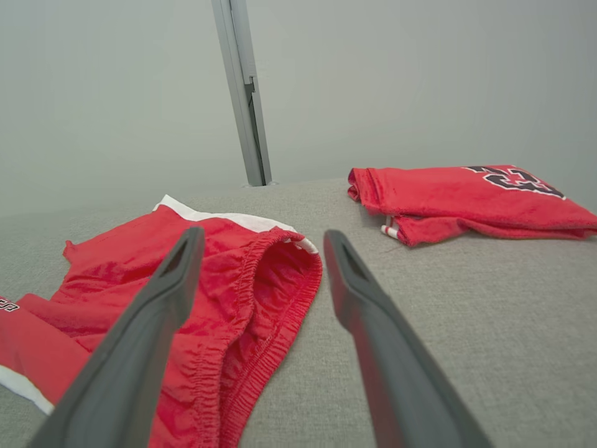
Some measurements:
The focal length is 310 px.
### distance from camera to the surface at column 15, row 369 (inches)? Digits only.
7.9

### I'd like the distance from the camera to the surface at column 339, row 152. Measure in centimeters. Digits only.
75.8

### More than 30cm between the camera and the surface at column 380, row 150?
yes

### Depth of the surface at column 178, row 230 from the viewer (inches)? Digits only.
13.9

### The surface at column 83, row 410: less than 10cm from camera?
yes

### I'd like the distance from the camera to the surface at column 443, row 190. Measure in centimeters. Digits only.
33.6

